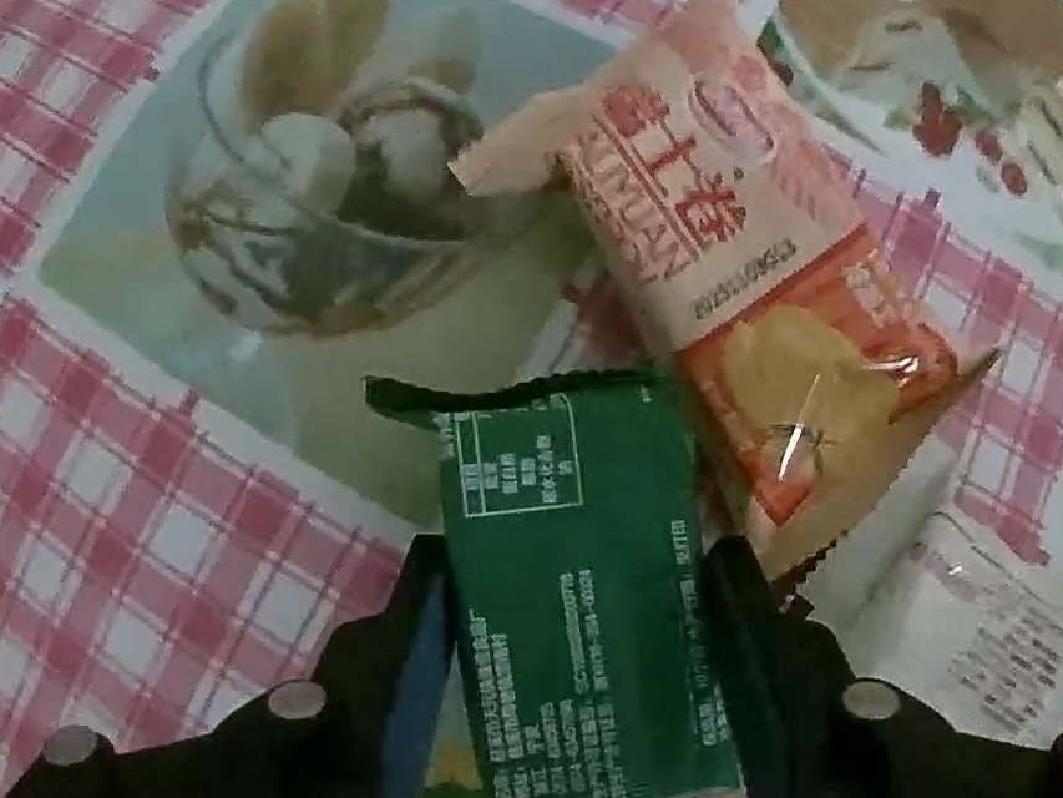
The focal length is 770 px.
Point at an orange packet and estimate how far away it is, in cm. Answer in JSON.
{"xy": [747, 256], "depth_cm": 12.6}
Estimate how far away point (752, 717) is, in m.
0.085
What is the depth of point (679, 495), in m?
0.118
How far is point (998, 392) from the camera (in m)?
0.163
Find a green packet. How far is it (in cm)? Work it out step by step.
Location: (566, 481)
Edge pixels: (458, 605), (700, 549)
Size in pixels = √((700 − 458)² + (605 − 549)²) = 248 px
True size ≈ 3.8 cm
Depth = focal length × true size ÷ size in pixels = 770 × 3.8 ÷ 248 = 11.8 cm
